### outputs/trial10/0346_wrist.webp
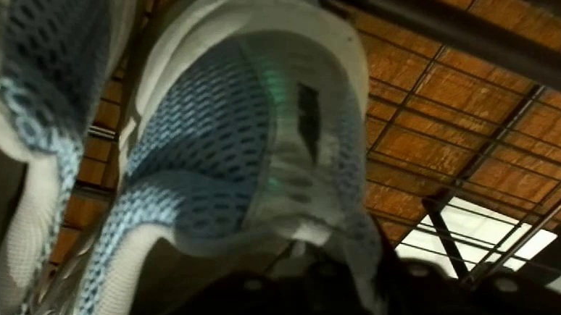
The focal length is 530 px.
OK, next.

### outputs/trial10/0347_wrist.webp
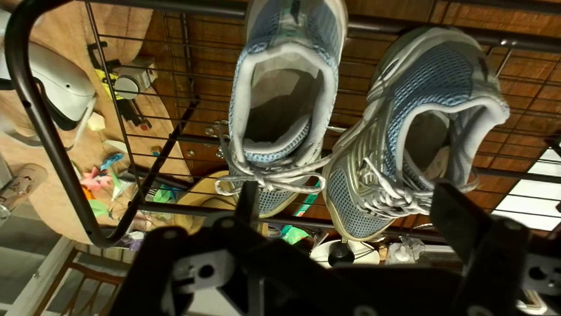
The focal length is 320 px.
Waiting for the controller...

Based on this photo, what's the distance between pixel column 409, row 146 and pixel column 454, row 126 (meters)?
Measured in 3D, the distance from pixel column 409, row 146 to pixel column 454, row 126 is 0.044 m.
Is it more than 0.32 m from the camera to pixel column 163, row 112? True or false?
true
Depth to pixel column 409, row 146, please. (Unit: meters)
Pixel column 409, row 146 has a depth from the camera of 0.317 m.
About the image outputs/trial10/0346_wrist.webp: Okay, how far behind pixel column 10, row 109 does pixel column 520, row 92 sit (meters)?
With pixel column 10, row 109 set to zero depth, pixel column 520, row 92 sits at 0.519 m.
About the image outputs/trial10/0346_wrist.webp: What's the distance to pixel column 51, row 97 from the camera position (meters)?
Relative to the camera, pixel column 51, row 97 sits at a depth of 0.104 m.
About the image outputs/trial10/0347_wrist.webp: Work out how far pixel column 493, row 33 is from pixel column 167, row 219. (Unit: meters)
The actual distance between pixel column 493, row 33 and pixel column 167, row 219 is close to 0.852 m.
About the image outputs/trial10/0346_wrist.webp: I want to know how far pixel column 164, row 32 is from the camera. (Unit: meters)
The distance between the lens and pixel column 164, row 32 is 0.173 m.
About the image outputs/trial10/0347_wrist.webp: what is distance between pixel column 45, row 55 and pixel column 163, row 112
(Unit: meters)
The straight-line distance between pixel column 45, row 55 and pixel column 163, row 112 is 0.233 m.
